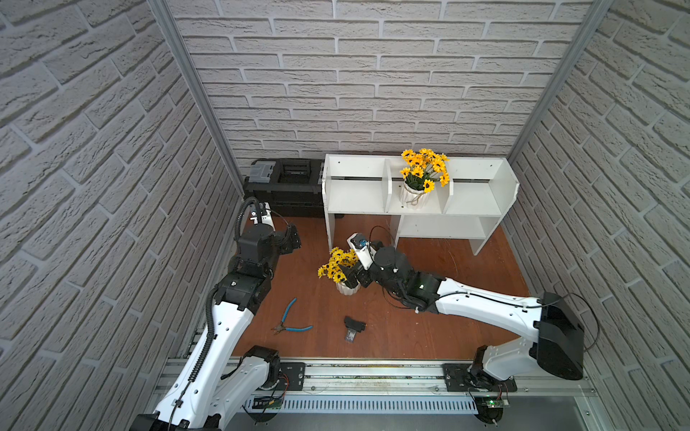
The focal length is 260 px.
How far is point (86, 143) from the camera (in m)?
0.522
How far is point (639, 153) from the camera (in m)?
0.613
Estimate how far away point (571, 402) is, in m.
0.735
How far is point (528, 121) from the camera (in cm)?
97.4
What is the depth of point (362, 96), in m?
0.927
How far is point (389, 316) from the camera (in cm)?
87.4
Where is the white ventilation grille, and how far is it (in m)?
(379, 404), 0.721 m
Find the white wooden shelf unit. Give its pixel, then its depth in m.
(478, 191), 0.902 m
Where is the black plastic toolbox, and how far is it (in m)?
(288, 187), 1.010 m
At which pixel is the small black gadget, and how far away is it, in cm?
(353, 327), 83.5 cm
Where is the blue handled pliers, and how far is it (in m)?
(281, 328), 0.840 m
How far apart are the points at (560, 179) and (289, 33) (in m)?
0.971
